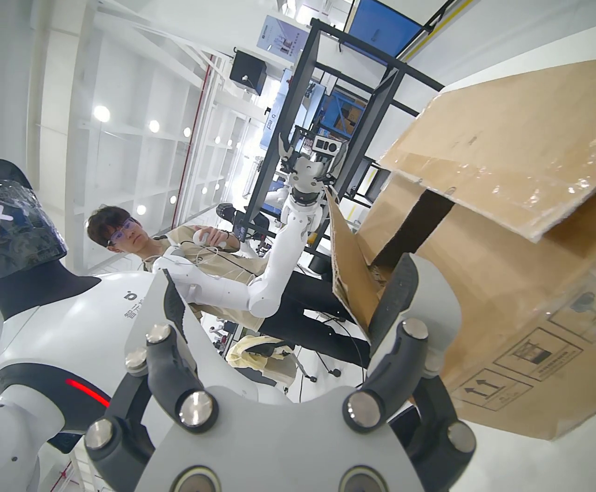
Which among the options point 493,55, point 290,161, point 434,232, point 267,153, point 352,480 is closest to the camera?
point 352,480

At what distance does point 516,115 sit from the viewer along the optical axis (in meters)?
0.143

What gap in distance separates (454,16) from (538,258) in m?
3.565

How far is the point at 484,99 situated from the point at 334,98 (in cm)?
370.2

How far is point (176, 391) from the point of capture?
0.207ft

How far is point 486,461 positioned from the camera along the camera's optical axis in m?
0.212

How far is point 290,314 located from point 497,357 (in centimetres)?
86.6

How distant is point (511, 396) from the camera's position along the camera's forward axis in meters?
0.138

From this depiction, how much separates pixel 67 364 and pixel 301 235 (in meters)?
0.491

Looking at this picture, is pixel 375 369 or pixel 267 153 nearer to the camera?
pixel 375 369

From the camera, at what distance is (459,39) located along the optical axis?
6.153 feet

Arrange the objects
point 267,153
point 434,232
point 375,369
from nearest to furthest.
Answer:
point 375,369 < point 434,232 < point 267,153

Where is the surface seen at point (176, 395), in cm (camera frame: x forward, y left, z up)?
(6.2, 3.3, -4.2)

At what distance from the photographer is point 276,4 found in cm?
383.7

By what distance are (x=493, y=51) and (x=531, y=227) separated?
2.251 metres

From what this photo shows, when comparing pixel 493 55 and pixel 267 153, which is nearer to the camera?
pixel 267 153

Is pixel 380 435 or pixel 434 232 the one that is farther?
pixel 434 232

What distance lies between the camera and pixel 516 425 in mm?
156

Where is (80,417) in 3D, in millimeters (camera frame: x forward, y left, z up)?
(305, 312, -249)

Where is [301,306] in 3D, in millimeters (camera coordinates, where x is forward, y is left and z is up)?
(1003, -36, -269)

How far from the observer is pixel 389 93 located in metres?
0.813

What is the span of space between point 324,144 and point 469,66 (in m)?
2.061

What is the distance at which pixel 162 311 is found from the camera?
0.301 ft
